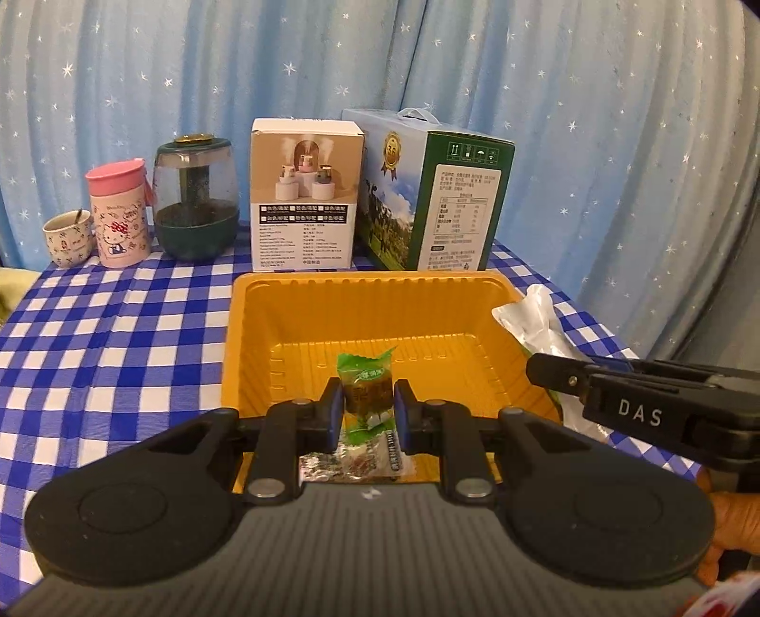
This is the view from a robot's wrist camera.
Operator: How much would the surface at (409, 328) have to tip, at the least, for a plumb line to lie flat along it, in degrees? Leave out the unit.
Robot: 9
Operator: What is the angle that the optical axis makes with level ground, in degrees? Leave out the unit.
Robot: 35
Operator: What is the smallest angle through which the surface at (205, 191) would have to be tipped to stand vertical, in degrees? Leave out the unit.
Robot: 6
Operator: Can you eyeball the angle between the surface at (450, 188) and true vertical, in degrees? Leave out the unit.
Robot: 1
